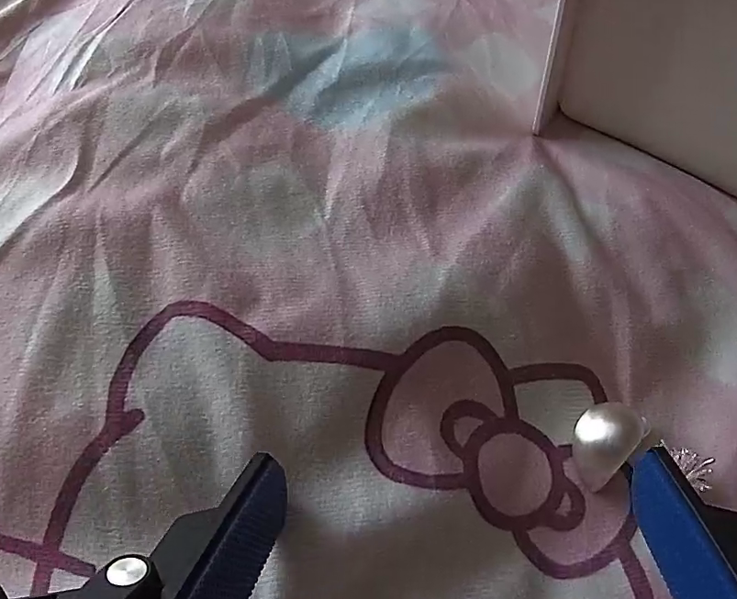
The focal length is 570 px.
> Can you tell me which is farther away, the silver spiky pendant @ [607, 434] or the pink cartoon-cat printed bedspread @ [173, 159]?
The pink cartoon-cat printed bedspread
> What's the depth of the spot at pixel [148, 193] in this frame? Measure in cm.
17 cm
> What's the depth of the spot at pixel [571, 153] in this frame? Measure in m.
0.21 m
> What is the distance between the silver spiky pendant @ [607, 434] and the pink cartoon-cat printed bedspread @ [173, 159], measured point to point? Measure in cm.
16 cm
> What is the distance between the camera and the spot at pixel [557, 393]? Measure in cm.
15 cm
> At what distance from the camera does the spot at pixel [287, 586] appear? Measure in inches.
4 in
